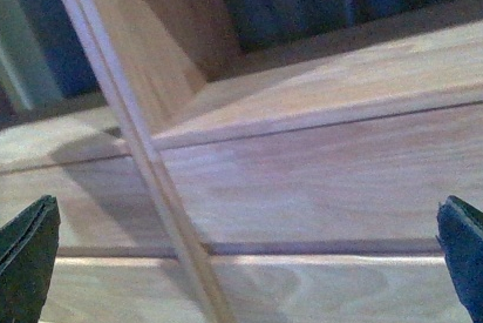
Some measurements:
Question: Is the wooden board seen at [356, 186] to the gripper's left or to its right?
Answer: Right!

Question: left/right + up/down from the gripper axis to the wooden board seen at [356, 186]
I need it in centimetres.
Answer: You'd move 13.3 centimetres right and 21.6 centimetres down.

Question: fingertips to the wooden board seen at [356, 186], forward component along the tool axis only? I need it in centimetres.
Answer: Something like 27.2 centimetres.

